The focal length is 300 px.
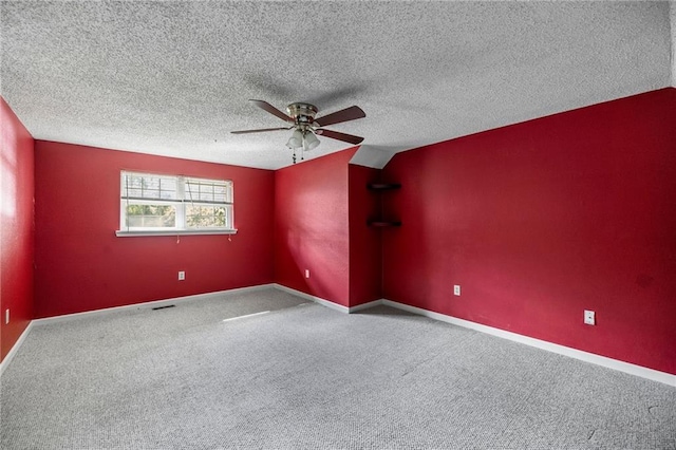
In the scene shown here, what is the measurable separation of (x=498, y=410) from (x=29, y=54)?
3.63m

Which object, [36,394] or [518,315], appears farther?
[518,315]

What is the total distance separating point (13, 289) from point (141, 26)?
283 centimetres

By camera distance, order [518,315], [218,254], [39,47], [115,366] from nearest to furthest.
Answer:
[39,47]
[115,366]
[518,315]
[218,254]

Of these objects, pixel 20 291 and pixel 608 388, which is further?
pixel 20 291

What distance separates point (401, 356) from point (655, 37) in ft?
8.95

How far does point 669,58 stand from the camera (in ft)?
5.98

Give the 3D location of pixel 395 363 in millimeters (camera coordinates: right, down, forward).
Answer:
(498, 1201, 2559)

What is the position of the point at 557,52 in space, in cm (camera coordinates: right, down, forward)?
(130, -103, 176)

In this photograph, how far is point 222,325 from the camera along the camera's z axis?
3529 mm

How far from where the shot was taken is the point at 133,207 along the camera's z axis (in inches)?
168

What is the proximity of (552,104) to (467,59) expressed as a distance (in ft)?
4.12

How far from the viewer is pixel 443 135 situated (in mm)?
3469

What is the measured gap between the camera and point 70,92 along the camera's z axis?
2.29 metres

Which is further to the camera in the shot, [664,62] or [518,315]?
[518,315]

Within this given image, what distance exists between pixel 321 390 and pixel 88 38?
2.60 metres

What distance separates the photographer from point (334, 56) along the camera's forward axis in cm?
180

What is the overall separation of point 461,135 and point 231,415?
137 inches

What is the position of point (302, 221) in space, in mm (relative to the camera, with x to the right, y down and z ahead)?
(-593, -62, 4961)

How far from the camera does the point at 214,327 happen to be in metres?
3.46

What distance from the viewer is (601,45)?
1.69 m

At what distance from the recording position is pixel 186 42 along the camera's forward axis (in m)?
1.65

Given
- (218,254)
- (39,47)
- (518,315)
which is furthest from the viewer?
(218,254)
